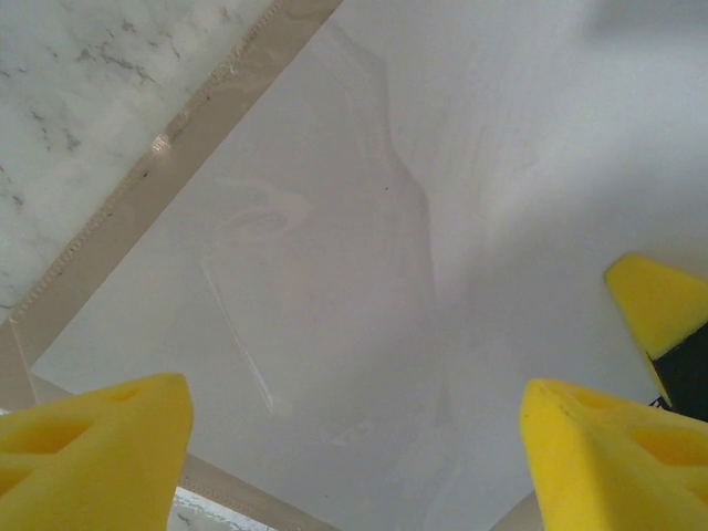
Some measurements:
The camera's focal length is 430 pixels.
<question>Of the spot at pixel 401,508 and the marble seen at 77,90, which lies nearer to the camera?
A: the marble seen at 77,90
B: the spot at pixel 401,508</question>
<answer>A: the marble seen at 77,90</answer>
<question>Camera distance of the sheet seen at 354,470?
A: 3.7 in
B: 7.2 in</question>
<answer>B: 7.2 in</answer>
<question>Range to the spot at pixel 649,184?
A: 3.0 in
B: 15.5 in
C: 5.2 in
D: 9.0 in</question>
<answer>D: 9.0 in</answer>
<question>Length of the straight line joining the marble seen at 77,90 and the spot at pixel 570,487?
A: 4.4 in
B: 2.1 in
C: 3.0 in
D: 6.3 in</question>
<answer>D: 6.3 in</answer>
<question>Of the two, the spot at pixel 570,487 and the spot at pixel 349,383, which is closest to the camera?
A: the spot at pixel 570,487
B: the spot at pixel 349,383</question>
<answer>A: the spot at pixel 570,487</answer>
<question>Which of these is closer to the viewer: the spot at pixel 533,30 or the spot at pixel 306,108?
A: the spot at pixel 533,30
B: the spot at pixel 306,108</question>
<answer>B: the spot at pixel 306,108</answer>
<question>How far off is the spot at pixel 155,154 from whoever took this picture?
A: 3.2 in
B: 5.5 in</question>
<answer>B: 5.5 in</answer>
